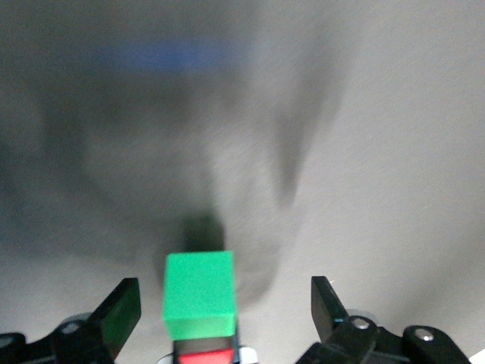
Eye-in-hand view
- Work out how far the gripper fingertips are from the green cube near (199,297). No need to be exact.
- Looks like 4 cm.
